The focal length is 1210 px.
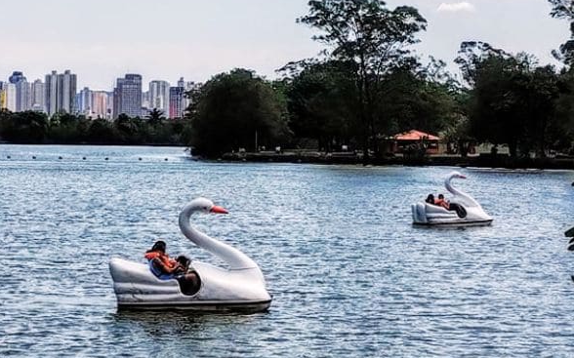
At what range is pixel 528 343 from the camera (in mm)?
20186

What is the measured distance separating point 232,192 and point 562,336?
5109cm

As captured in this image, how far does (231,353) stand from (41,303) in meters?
6.30

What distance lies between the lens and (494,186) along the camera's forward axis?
3120 inches

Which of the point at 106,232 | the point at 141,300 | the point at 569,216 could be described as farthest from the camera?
the point at 569,216

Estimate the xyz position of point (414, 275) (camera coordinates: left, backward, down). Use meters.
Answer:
(-3.15, -30.40, 2.39)

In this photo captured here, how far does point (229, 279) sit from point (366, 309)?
10.2 ft

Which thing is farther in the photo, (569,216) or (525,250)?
(569,216)

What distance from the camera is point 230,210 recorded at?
5615cm

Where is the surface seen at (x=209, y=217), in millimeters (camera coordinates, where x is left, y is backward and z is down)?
(3482, -54024, 1708)

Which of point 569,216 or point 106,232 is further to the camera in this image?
point 569,216

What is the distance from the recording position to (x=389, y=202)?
63132mm

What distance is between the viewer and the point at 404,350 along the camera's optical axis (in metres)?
19.3

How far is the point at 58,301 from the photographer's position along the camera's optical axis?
2364 centimetres

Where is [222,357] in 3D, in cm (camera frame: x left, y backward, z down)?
(98, -1812, 267)

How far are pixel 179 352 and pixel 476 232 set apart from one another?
27.9 meters

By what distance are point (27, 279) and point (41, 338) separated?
831cm

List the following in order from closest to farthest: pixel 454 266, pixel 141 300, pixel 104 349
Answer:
pixel 104 349 < pixel 141 300 < pixel 454 266

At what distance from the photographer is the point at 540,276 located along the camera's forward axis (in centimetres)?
3068

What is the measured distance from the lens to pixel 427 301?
25.3 m

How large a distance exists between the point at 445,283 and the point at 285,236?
13.4 metres

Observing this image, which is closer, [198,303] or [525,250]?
[198,303]

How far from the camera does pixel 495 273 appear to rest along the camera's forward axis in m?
31.3
